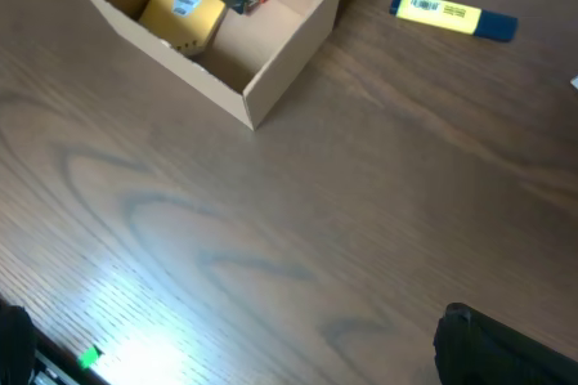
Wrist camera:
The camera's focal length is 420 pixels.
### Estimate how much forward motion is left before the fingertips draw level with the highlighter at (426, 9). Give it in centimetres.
37.4 centimetres

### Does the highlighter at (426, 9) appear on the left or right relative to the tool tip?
right

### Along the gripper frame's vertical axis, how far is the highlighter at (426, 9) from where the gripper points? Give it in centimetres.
up: 6.0 centimetres

